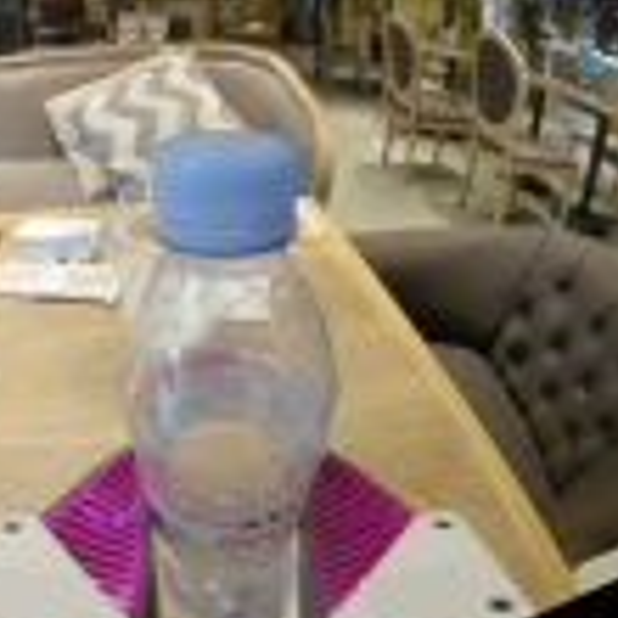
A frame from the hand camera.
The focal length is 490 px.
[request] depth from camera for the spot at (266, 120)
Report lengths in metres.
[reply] 1.262 metres
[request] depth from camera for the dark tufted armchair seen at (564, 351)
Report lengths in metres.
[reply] 0.681 metres
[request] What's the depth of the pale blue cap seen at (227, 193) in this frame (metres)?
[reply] 0.076 metres
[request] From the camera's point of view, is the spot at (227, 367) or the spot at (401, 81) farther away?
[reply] the spot at (401, 81)
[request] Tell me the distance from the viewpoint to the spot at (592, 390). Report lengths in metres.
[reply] 0.615 metres
